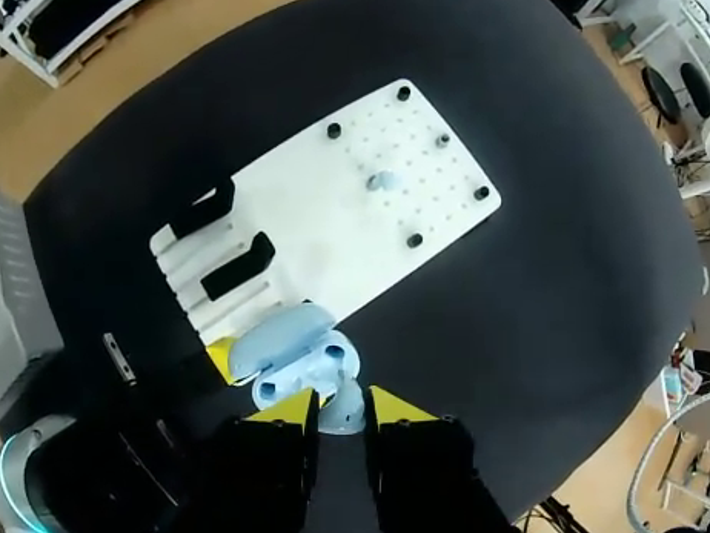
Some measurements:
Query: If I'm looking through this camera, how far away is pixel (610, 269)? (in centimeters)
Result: The depth is 29.3 centimetres.
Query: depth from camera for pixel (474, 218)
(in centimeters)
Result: The camera is 28.1 centimetres from pixel (474, 218).
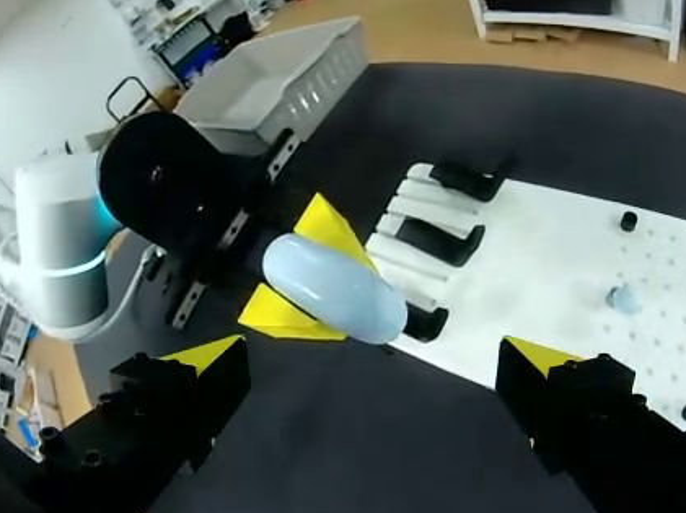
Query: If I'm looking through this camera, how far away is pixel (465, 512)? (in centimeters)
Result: The depth is 16.3 centimetres.
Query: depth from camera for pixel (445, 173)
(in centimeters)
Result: The camera is 26.0 centimetres from pixel (445, 173).
